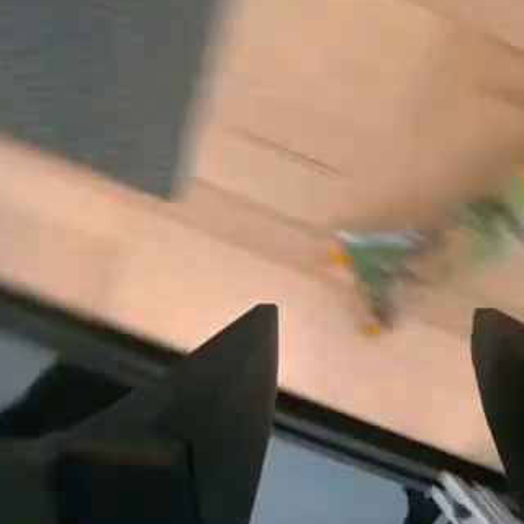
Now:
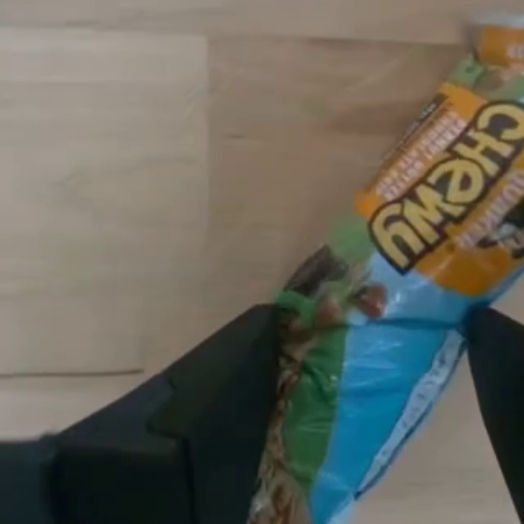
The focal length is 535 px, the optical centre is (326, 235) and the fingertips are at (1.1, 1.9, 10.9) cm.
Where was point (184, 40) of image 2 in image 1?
[427, 15]
